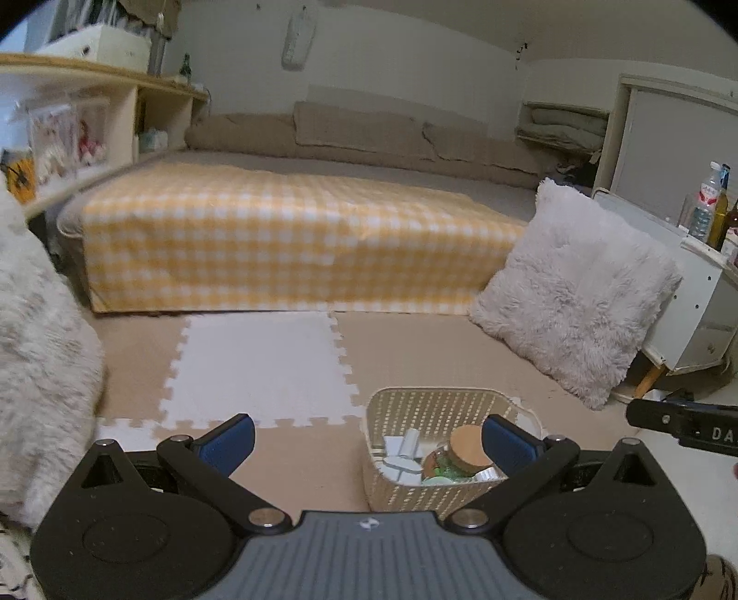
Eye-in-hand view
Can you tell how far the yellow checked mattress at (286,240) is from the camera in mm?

584

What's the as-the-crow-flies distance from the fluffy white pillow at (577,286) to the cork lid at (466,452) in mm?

398

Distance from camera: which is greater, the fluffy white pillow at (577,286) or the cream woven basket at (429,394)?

fluffy white pillow

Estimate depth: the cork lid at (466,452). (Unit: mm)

394

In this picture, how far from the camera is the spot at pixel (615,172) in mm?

1303

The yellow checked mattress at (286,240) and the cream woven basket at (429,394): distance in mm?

367

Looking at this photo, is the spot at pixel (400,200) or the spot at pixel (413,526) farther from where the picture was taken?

spot at pixel (400,200)

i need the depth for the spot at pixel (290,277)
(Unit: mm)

637

